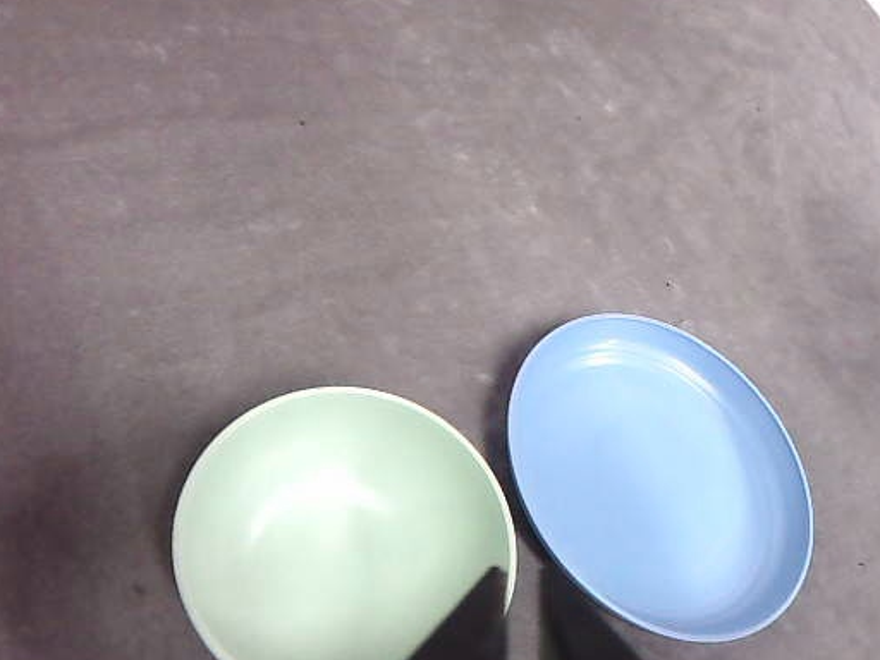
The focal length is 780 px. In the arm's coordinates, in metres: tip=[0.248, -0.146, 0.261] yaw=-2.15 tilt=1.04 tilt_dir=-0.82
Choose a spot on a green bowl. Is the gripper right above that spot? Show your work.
Green bowl: pixel (342, 516)
Spot straight below the gripper: below the picture
Gap right in the picture ≈ -0.001 m
Gap up in the picture ≈ 0.130 m
Picture right, in the arm's axes = (cos(yaw), sin(yaw)) = (cos(-2.15), sin(-2.15)) = (-0.547, -0.837)
Picture up, in the arm's axes = (-sin(yaw), cos(yaw)) = (0.837, -0.547)
Move = gap right × picture right + gap up × picture up = -0.001 × (-0.547, -0.837) + 0.130 × (0.837, -0.547) = (0.109, -0.070) m
Goal = tip + move = (0.248, -0.146) + (0.109, -0.070) = (0.357, -0.216) m
Length of the move = √(0.109² + (-0.070)²) = 0.130 m
Lined up (within 0.02 m)? 0.130 ≥ 0.02, so no
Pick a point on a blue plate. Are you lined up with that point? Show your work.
Blue plate: pixel (659, 470)
Spot straight below the gripper: below the picture
Gap right in the picture ≈ 0.177 m
Gap up in the picture ≈ 0.193 m
Picture right, in the arm's axes = (cos(yaw), sin(yaw)) = (cos(-2.15), sin(-2.15)) = (-0.547, -0.837)
Picture up, in the arm's axes = (-sin(yaw), cos(yaw)) = (0.837, -0.547)
Move = gap right × picture right + gap up × picture up = 0.177 × (-0.547, -0.837) + 0.193 × (0.837, -0.547) = (0.065, -0.254) m
Goal = tip + move = (0.248, -0.146) + (0.065, -0.254) = (0.313, -0.400) m
Length of the move = √(0.065² + (-0.254)²) = 0.262 m
Lined up (within 0.02 m)? 0.262 ≥ 0.02, so no
